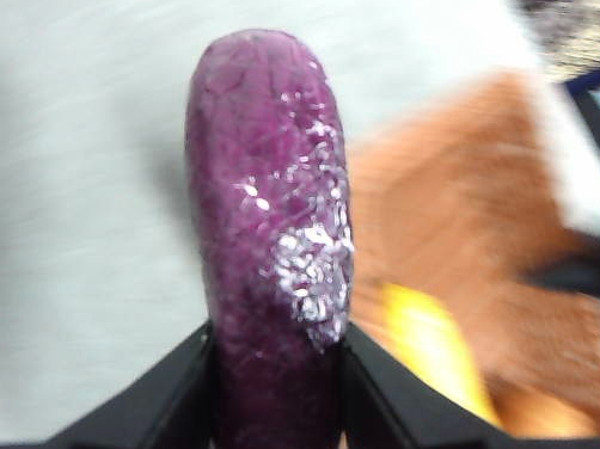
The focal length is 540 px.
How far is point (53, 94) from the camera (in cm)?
36.0
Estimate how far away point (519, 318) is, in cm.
45.0
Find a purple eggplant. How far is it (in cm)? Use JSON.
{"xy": [263, 130], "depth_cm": 10.2}
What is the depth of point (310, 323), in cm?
10.9
